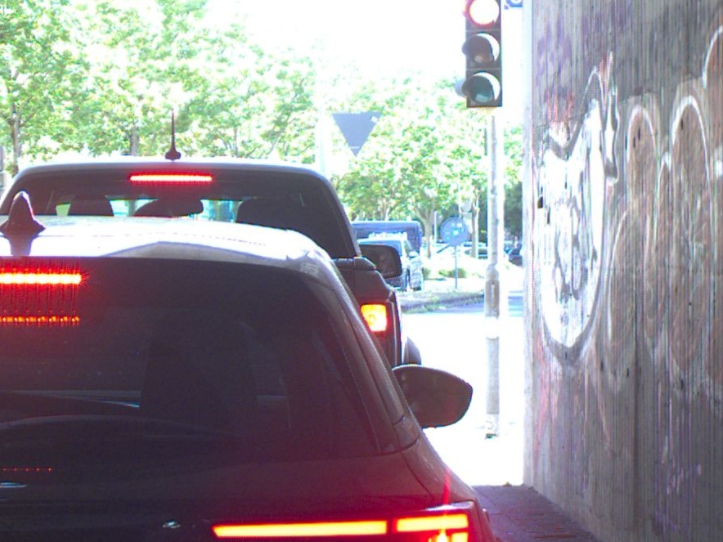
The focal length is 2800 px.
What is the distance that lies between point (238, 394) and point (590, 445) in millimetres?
9699

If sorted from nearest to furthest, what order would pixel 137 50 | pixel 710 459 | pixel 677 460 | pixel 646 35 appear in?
1. pixel 710 459
2. pixel 677 460
3. pixel 646 35
4. pixel 137 50

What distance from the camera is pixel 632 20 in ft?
42.1

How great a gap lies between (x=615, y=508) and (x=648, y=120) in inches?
78.5

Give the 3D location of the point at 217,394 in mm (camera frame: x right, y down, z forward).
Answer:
(-238, 204, 4637)

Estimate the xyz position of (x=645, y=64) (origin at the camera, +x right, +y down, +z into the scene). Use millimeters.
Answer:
(1245, -900, 12337)

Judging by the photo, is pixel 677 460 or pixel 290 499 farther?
pixel 677 460

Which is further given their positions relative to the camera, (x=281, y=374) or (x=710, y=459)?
(x=710, y=459)

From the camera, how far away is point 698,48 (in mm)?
11018

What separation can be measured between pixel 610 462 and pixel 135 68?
54.4 m

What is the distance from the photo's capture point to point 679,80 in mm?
11465

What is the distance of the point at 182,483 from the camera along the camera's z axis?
171 inches

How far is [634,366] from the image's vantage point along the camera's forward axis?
12.7 m

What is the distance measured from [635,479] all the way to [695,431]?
1668 mm

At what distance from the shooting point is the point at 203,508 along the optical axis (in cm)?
433

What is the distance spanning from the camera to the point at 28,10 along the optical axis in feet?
199

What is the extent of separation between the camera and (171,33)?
68.6 m

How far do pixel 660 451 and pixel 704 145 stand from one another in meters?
1.58

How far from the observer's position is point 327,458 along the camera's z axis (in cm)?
455

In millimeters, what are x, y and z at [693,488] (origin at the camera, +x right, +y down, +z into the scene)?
(1311, 854, 11118)

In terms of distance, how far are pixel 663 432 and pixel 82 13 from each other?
46.8 m

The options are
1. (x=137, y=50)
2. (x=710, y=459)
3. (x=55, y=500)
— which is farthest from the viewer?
(x=137, y=50)

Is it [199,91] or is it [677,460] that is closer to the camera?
[677,460]
